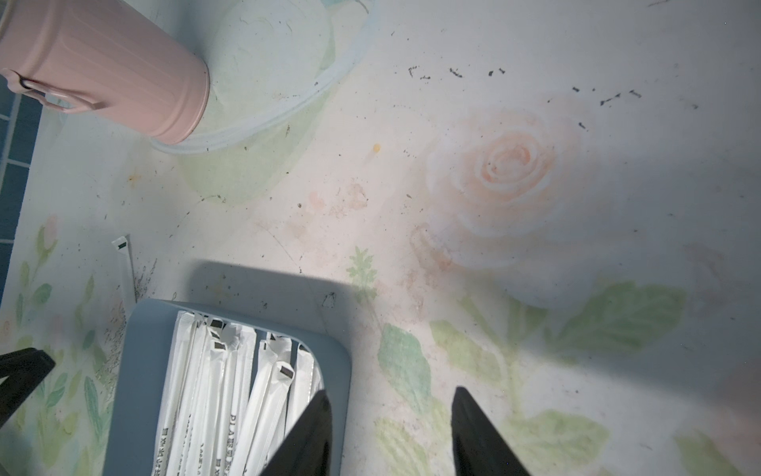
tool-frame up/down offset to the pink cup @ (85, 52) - 12 centimeters up
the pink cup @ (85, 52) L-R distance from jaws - 22 centimeters to the left
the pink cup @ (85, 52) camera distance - 19 centimeters
